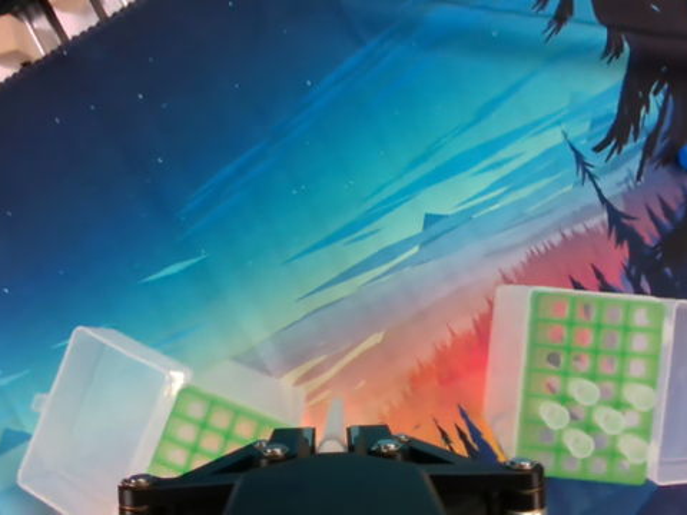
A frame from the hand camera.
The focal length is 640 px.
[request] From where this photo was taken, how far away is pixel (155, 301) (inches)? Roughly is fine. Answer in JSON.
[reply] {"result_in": 23}
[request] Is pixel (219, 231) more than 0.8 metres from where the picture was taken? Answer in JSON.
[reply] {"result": false}
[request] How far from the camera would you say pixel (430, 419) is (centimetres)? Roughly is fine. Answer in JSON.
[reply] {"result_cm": 57}
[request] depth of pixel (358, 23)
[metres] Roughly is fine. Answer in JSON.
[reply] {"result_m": 0.56}
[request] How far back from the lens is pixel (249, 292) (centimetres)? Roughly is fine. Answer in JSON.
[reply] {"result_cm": 57}
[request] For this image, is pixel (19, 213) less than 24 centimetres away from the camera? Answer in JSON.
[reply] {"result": false}
